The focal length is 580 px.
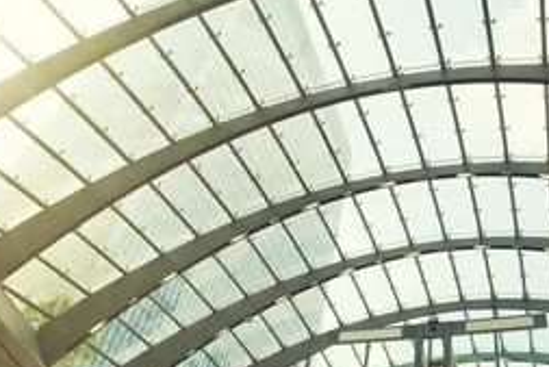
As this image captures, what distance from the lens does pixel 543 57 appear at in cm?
1853

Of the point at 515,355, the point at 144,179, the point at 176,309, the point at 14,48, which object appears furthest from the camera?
the point at 515,355

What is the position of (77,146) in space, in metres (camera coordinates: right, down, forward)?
(-6.02, -1.14, 20.99)

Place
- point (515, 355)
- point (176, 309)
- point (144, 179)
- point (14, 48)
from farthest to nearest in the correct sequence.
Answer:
point (515, 355) > point (176, 309) > point (144, 179) > point (14, 48)

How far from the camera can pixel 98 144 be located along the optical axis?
21206 mm

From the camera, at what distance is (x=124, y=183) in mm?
21816

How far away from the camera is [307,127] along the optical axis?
24.1m

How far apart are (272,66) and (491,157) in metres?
9.82

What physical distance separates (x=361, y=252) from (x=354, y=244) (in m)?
0.74

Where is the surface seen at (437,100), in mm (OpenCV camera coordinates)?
(6376, -3214, 22039)

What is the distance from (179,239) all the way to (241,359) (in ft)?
36.4

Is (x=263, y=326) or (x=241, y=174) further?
(x=263, y=326)

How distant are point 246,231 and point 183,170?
415 centimetres

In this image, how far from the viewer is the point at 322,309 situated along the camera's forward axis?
33.9 m

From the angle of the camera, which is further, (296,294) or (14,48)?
(296,294)

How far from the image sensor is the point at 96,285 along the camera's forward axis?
81.6 feet

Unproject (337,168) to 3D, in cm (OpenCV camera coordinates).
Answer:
(294, -66, 2593)

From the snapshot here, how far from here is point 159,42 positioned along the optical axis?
19.6 m

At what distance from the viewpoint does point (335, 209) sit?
28.9 metres

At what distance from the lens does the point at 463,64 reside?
65.8 ft

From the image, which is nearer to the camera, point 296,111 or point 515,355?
point 296,111

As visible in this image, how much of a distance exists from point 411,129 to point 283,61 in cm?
604

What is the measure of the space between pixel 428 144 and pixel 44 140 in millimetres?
13731
